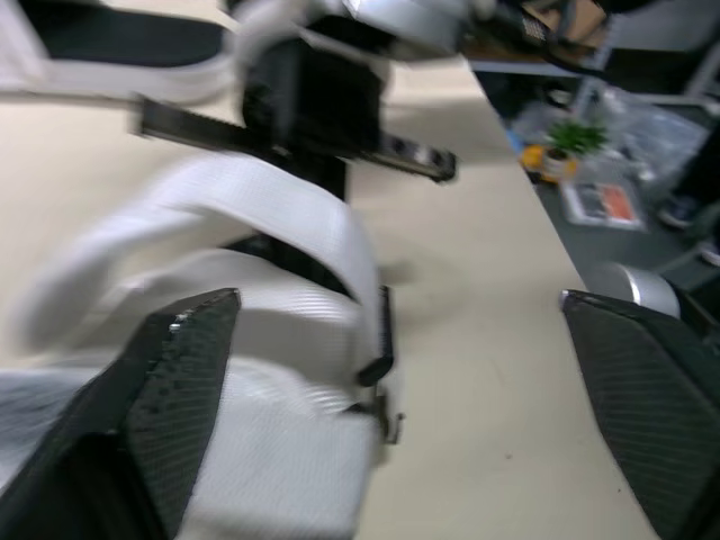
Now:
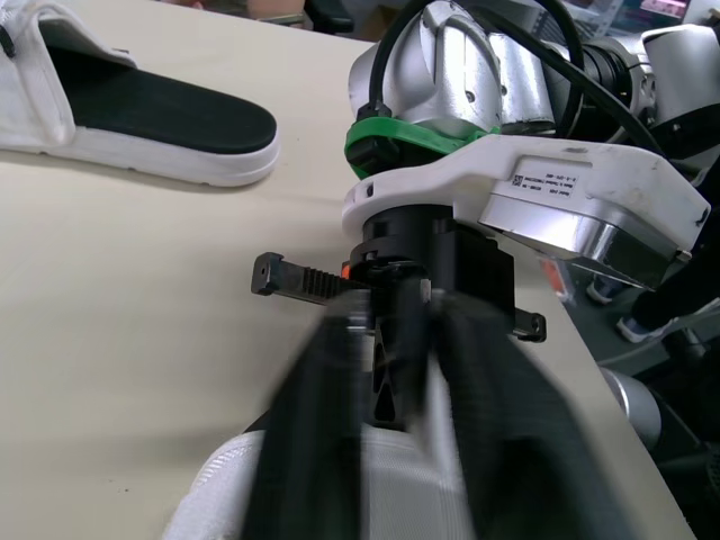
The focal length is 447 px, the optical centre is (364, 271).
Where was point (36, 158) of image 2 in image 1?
[23, 97]
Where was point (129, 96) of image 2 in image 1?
[95, 30]
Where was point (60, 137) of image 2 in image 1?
[35, 72]
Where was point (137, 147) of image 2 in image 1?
[102, 74]
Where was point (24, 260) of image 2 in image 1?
[10, 176]
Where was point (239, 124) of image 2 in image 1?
[194, 42]
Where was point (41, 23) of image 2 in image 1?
out of view
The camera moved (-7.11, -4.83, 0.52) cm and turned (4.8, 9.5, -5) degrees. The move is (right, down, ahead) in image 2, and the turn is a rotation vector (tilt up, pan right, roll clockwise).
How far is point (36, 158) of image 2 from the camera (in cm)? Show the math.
In image 1: (23, 97)
Lens distortion: too large to triangulate
Estimated depth ~ 25.2 cm
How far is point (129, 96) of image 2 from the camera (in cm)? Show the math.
In image 1: (95, 30)
Lens distortion: small
Without the rotation = (95, 30) rotated by (-4.8, -9.5, 5) degrees = (21, 24)
Parallax in x = 21 - 129 = -108 px
Pixels from centre = 21 - 364 = -343 px
Depth = (focal length * move right - pixels from centre * move ahead) / parallax = (447 * (-7.11) - (-343) * 0.52) / (-108) = (-3178.17 - (-178.36)) / (-108) = -2999.81 / (-108) = 27.8 cm
